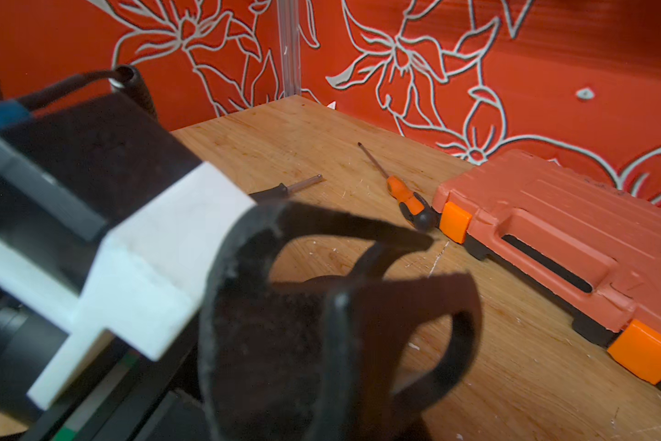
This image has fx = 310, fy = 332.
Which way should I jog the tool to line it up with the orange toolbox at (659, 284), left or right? Looks like right.
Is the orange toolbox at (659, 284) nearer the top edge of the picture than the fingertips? Yes.
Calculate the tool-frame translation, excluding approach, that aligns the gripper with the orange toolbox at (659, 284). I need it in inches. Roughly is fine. You'd move 11 in to the right and 3 in down.
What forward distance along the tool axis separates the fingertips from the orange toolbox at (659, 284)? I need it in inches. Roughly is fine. About 6 in, forward only.
